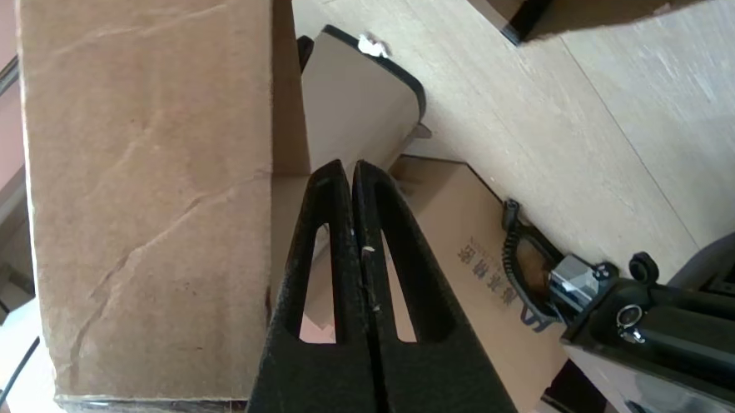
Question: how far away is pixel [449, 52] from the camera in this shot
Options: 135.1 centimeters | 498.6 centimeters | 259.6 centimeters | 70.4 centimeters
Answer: 70.4 centimeters

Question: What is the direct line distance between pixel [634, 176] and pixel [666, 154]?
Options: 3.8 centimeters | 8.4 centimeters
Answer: 8.4 centimeters

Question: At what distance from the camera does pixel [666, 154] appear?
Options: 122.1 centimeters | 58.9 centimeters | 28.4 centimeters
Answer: 58.9 centimeters

